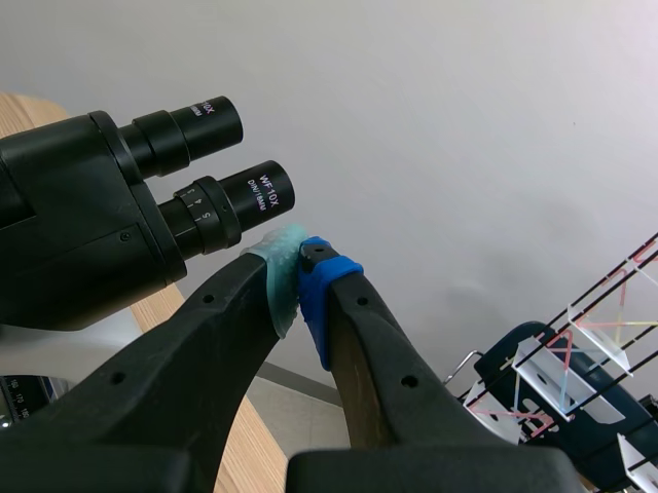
The 3D distance between the spot at <202, 149> and the spot at <536, 237> comes to 1196 mm.
Between the spot at <536, 237> and the spot at <621, 137>, the one lying at greater depth is the spot at <536, 237>.
Weighing the spot at <33, 401> against the spot at <513, 43> for camera distance, the nearer is the spot at <33, 401>.
